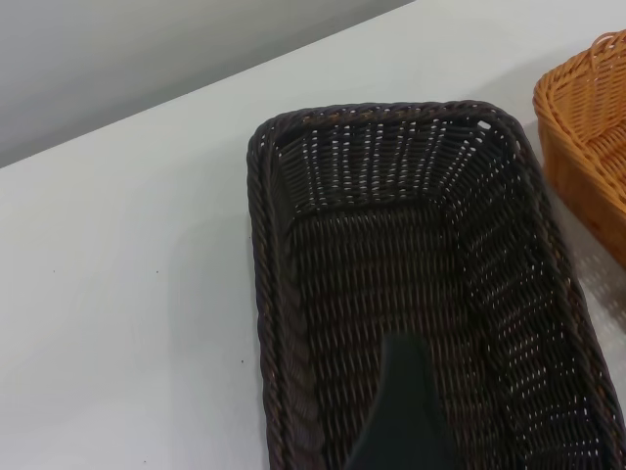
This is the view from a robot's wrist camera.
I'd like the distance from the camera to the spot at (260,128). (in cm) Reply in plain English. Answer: The range from the camera to the spot at (260,128) is 43.2 cm.
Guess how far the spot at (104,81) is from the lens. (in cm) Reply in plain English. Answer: The depth of the spot at (104,81) is 62.4 cm.
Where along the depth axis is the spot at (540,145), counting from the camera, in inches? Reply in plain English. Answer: Measured from the camera, the spot at (540,145) is 21.8 in away.
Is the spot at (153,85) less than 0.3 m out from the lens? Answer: No.
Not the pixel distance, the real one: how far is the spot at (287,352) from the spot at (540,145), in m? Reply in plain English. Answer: A string stretched from the spot at (287,352) to the spot at (540,145) would measure 0.327 m.
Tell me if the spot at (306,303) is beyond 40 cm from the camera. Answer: Yes.
